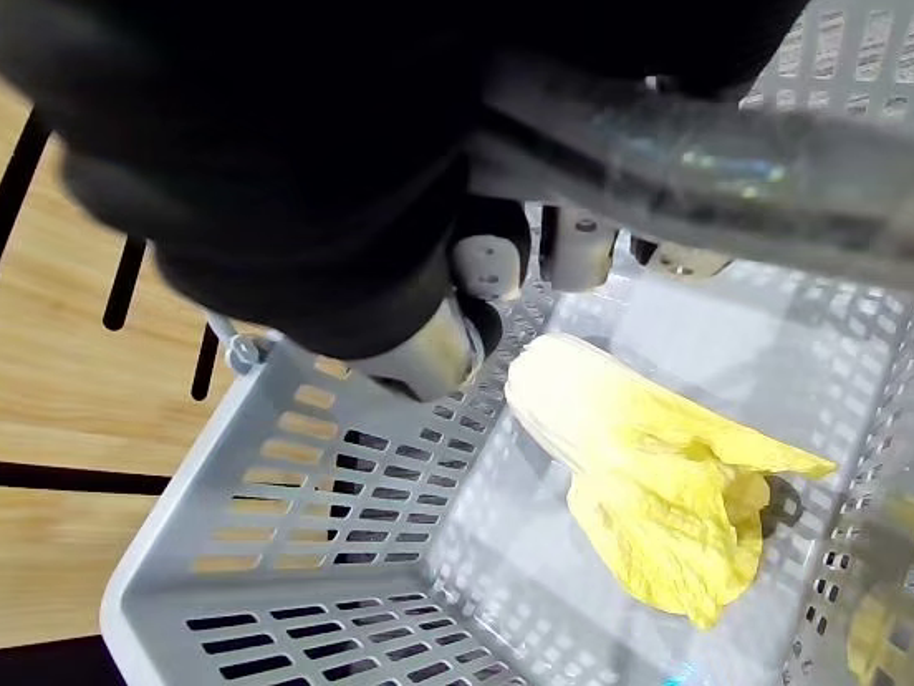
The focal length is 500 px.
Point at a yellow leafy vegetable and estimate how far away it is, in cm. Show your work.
Position in the image: (643, 496)
Opposite edges: (603, 559), (682, 397)
Apparent size = sqrt((682 - 603)**2 + (559 - 397)**2) = 180 px
Actual size ~ 9.8 cm
Distance from the camera = focal length * actual size / apparent size = 500 * 9.8 / 180 = 27.2 cm
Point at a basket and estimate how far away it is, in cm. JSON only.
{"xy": [345, 536], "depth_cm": 28.5}
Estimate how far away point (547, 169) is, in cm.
6.5
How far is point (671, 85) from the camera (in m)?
0.07
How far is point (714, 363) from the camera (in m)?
0.30
